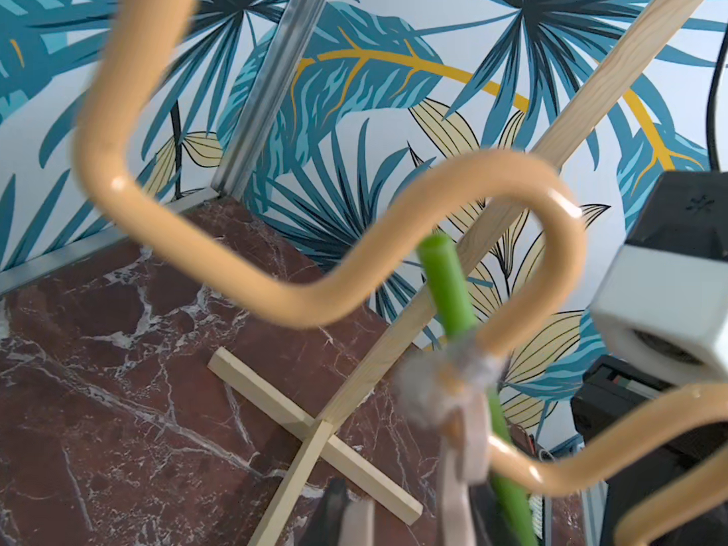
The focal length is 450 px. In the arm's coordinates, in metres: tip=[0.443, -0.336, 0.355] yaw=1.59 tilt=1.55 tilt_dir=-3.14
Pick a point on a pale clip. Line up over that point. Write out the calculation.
Pale clip: pixel (461, 462)
Where the gripper would land: (403, 490)
Gap right in the picture ~ 0.002 m
Gap up in the picture ~ -0.004 m
Picture right, in the arm's axes = (cos(yaw), sin(yaw)) = (cos(1.59), sin(1.59)) = (-0.019, 1.000)
Picture up, in the arm's axes = (-sin(yaw), cos(yaw)) = (-1.000, -0.019)
Move = gap right * picture right + gap up * picture up = 0.002 * (-0.019, 1.000) + (-0.004) * (-1.000, -0.019) = (0.004, 0.002) m
Target = tip + move = (0.443, -0.336) + (0.004, 0.002) = (0.447, -0.334) m
Length of the move = sqrt(0.004**2 + 0.002**2) = 0.004 m
Lined up already (within 0.02 m)? 0.004 < 0.02, so yes
